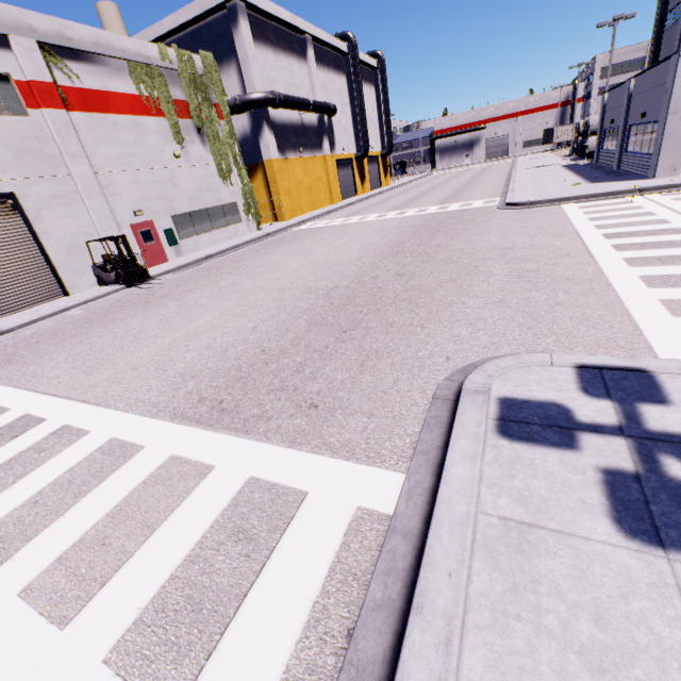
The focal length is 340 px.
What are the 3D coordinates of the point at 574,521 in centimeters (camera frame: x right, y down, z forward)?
(186, 145, 271)

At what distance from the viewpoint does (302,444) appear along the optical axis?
4461 mm

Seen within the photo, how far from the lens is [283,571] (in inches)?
119

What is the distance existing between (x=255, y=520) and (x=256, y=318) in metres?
6.31

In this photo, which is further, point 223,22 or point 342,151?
point 342,151

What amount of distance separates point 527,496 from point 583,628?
96 cm

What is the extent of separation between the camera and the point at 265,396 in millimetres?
5652

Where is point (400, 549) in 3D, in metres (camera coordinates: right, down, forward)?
(0.52, 1.81, 2.95)

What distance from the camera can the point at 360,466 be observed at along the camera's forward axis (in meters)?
3.95

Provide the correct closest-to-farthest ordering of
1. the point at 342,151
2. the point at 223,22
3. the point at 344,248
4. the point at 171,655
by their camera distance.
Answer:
1. the point at 171,655
2. the point at 344,248
3. the point at 223,22
4. the point at 342,151

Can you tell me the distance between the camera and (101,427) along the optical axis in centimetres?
569

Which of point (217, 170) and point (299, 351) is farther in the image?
point (217, 170)

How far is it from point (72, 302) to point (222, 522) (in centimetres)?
1493

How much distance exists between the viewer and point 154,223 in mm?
19328

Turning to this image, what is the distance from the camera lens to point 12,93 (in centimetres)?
1378

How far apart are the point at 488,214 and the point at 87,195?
19.4 metres

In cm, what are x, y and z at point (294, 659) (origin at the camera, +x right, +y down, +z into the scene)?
(-33, 230, 246)

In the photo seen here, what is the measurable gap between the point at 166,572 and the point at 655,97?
2651 cm

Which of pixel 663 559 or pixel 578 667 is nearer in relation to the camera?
pixel 578 667

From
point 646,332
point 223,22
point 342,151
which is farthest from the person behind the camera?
point 342,151

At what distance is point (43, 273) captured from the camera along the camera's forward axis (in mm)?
15062

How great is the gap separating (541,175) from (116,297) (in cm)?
3097

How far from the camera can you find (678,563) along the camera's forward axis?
2344mm
